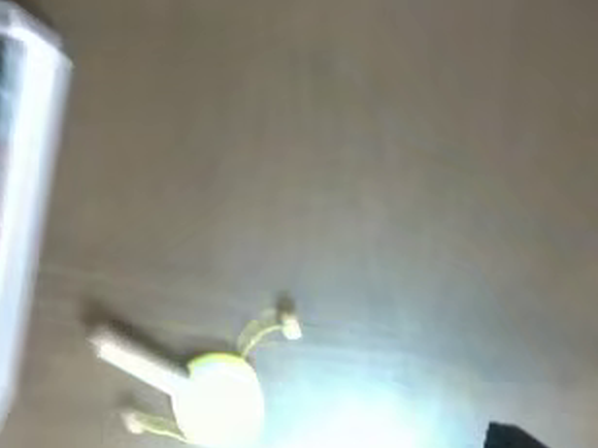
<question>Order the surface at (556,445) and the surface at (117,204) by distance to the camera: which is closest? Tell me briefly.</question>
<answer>The surface at (117,204), I think.</answer>
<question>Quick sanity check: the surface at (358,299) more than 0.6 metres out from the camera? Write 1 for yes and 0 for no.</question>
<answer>0</answer>
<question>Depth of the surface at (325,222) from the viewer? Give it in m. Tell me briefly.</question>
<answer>Roughly 0.353 metres.</answer>
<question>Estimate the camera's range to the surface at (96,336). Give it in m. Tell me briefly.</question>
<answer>The surface at (96,336) sits about 0.334 metres away.</answer>
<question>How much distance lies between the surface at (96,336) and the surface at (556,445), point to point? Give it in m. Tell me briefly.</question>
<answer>roughly 0.294 metres</answer>
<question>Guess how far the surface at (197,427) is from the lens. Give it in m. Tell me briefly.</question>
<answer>Roughly 0.351 metres from the viewpoint.</answer>
